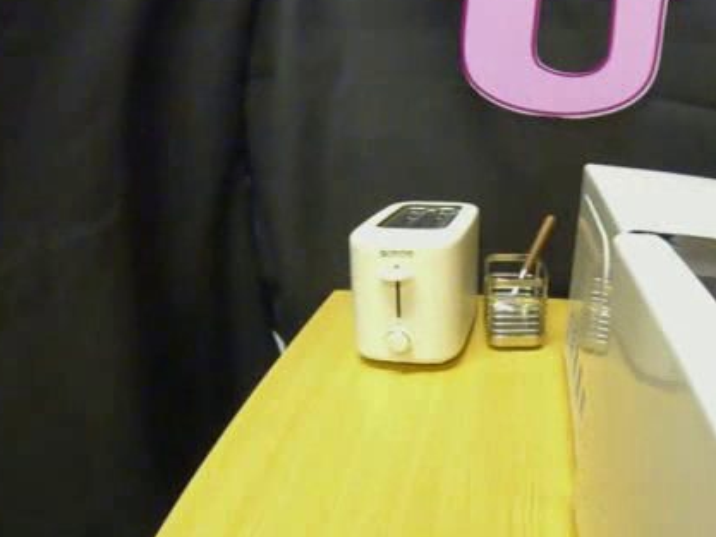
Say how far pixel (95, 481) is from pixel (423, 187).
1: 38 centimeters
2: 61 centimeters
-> 2
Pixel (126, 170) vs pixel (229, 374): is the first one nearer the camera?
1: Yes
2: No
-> 1
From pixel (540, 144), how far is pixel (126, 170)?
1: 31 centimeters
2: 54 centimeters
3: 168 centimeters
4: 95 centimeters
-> 2
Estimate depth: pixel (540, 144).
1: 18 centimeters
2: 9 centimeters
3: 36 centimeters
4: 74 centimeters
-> 4
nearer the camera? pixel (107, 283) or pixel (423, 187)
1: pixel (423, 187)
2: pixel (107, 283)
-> 2
